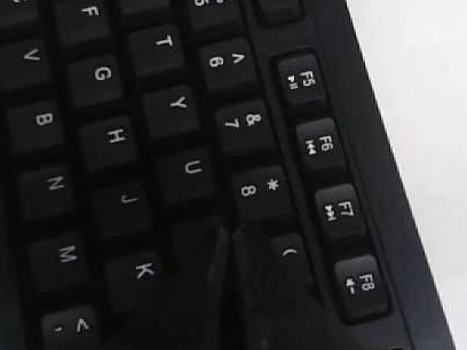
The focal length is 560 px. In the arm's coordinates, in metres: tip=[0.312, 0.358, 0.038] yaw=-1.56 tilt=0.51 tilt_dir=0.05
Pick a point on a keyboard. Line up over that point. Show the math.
Keyboard: at (110, 70)
Going straight down, the gripper lands at: (228, 283)
Error right in the picture ≈ -0.034 m
Error up in the picture ≈ 0.058 m
Picture right, in the arm's axes = (cos(yaw), sin(yaw)) = (cos(-1.56), sin(-1.56)) = (0.011, -1.000)
Picture up, in the arm's axes = (-sin(yaw), cos(yaw)) = (1.000, 0.011)
Move = error right × picture right + error up × picture up = -0.034 × (0.011, -1.000) + 0.058 × (1.000, 0.011) = (0.058, 0.035) m
Target = tip + move = (0.312, 0.358) + (0.058, 0.035) = (0.370, 0.393) m
Length of the move = √(0.058² + 0.035²) = 0.068 m
Lined up to begin with (within 0.02 m)? 0.068 ≥ 0.02, so no
